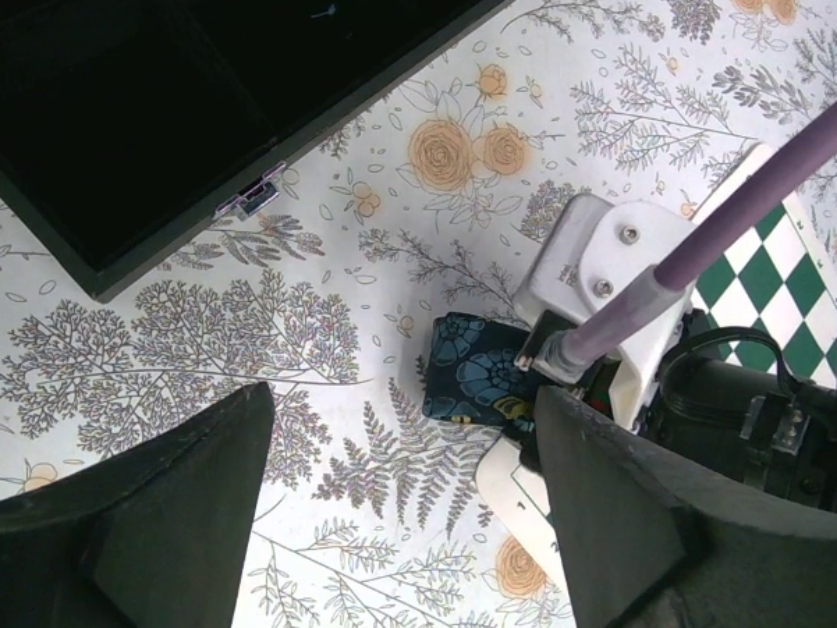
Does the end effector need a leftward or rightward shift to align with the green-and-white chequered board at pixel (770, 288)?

Right

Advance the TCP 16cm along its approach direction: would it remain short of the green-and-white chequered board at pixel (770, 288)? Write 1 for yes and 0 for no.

1

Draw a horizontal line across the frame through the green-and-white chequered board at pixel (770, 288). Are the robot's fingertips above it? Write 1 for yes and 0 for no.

0

